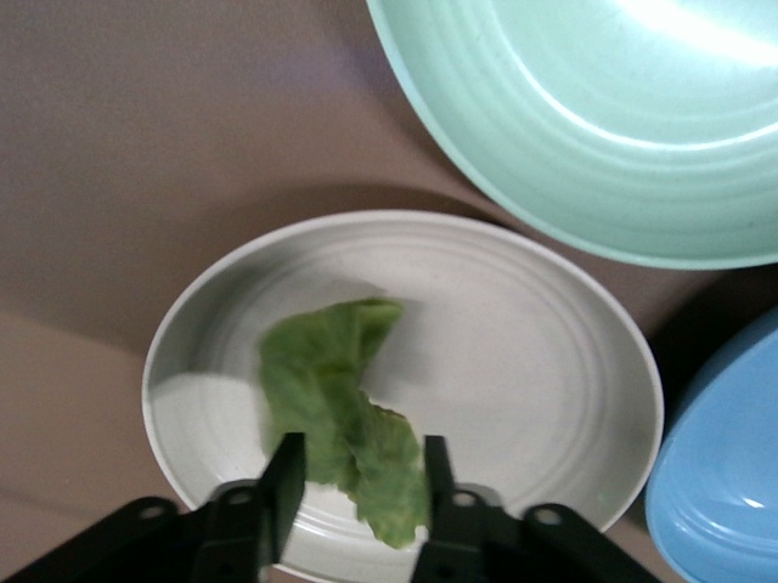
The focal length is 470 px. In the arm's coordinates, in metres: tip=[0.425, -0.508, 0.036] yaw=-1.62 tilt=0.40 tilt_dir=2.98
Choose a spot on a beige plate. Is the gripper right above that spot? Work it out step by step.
Beige plate: pixel (535, 352)
Where the gripper would land: (365, 457)
Offset right in the picture ≈ 0.063 m
Offset up in the picture ≈ 0.029 m
Picture right, in the arm's axes = (cos(yaw), sin(yaw)) = (cos(-1.62), sin(-1.62)) = (-0.049, -0.999)
Picture up, in the arm's axes = (-sin(yaw), cos(yaw)) = (0.999, -0.049)
Move = offset right × picture right + offset up × picture up = 0.063 × (-0.049, -0.999) + 0.029 × (0.999, -0.049) = (0.026, -0.064) m
Goal = tip + move = (0.425, -0.508) + (0.026, -0.064) = (0.451, -0.572) m
Length of the move = √(0.026² + (-0.064)²) = 0.069 m
Lined up (within 0.02 m)? 0.069 ≥ 0.02, so no
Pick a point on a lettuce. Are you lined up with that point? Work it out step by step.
Lettuce: pixel (345, 419)
Where the gripper would land: (365, 457)
Offset right in the picture ≈ -0.007 m
Offset up in the picture ≈ 0.014 m
Picture right, in the arm's axes = (cos(yaw), sin(yaw)) = (cos(-1.62), sin(-1.62)) = (-0.049, -0.999)
Picture up, in the arm's axes = (-sin(yaw), cos(yaw)) = (0.999, -0.049)
Move = offset right × picture right + offset up × picture up = -0.007 × (-0.049, -0.999) + 0.014 × (0.999, -0.049) = (0.014, 0.006) m
Goal = tip + move = (0.425, -0.508) + (0.014, 0.006) = (0.439, -0.502) m
Length of the move = √(0.014² + 0.006²) = 0.015 m
Lined up (within 0.02 m)? 0.015 < 0.02, so yes
